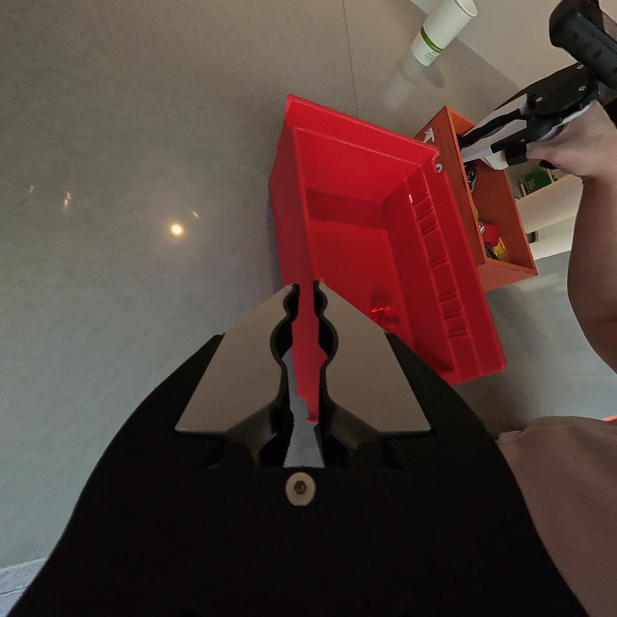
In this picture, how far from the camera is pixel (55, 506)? 7.1 inches
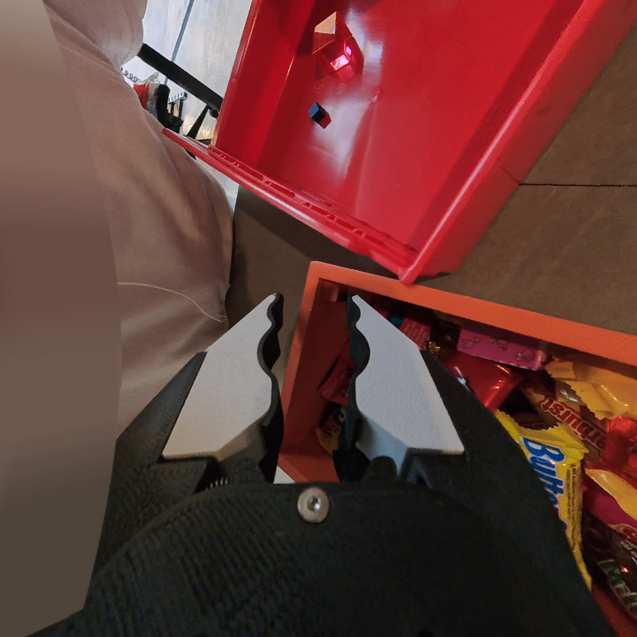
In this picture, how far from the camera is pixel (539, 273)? 6.5 inches
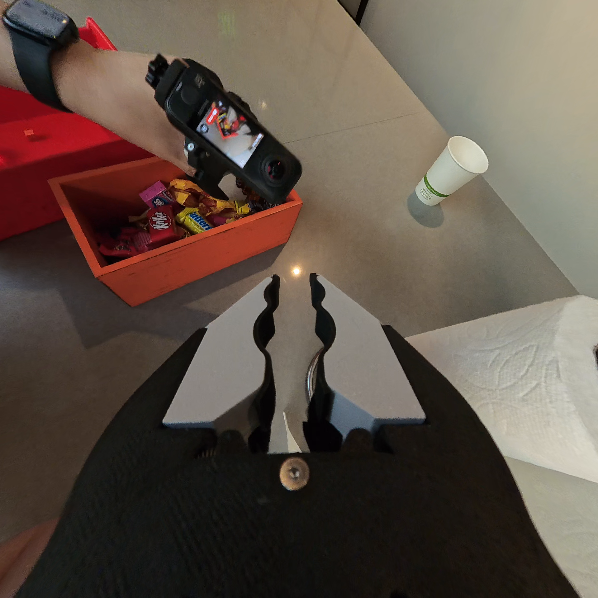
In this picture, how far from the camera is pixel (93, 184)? 11.3 inches
